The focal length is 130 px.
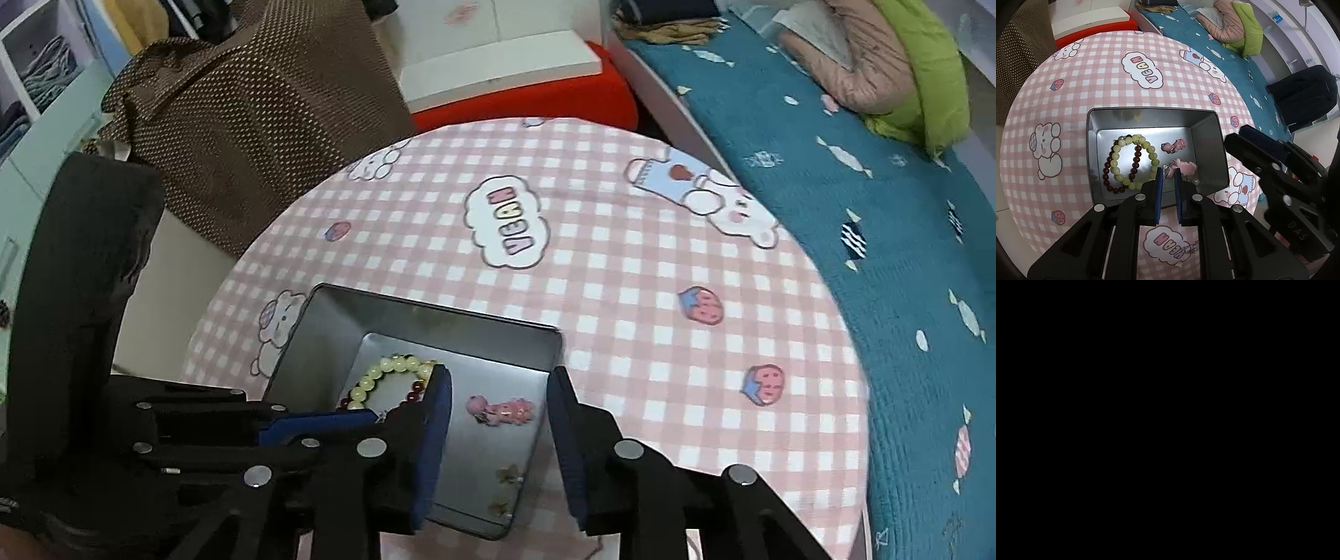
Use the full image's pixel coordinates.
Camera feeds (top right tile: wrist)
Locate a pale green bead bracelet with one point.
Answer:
[1133,161]

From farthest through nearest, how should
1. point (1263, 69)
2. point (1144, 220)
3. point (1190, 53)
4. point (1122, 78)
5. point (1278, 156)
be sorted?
point (1263, 69) > point (1190, 53) > point (1122, 78) > point (1278, 156) > point (1144, 220)

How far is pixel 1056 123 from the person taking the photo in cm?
13.6

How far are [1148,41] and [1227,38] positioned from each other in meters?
1.068

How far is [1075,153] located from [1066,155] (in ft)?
0.046

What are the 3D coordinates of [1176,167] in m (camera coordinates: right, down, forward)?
(0.007, 0.027, 0.124)

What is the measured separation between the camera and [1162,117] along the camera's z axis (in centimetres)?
15.0

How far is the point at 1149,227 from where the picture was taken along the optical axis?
153 millimetres

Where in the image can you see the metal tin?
[1091, 150]

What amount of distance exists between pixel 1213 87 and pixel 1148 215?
275 millimetres

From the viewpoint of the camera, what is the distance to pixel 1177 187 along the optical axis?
0.298 feet

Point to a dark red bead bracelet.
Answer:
(1120, 166)

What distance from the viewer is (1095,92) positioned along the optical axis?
16.9cm

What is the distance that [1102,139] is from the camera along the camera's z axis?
6.20 inches

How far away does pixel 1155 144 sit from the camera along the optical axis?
18.4 cm

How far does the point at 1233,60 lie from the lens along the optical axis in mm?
912

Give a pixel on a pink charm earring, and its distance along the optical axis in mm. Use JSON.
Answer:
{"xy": [1185, 167], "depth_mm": 130}

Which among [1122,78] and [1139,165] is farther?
[1122,78]

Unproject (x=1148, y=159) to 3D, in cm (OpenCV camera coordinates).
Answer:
(-2.6, 2.8, 17.4)

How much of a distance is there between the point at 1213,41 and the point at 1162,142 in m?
1.178
